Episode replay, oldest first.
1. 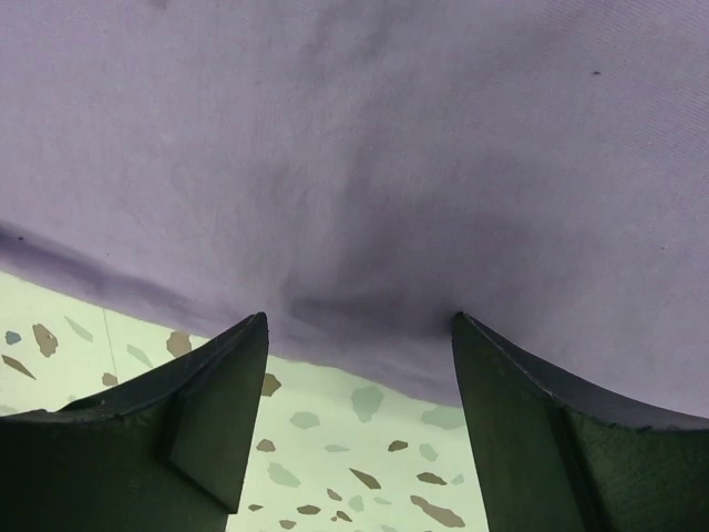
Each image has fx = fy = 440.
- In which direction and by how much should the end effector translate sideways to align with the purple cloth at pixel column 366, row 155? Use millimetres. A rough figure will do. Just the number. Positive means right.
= +2
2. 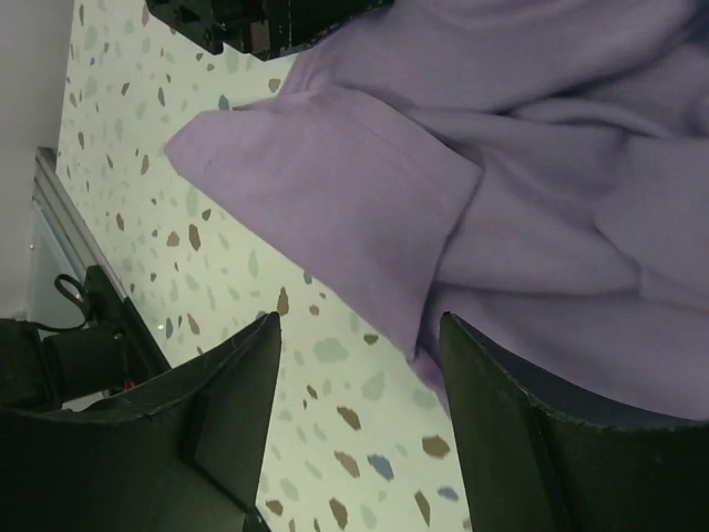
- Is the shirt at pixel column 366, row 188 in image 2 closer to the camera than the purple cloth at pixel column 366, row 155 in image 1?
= nope
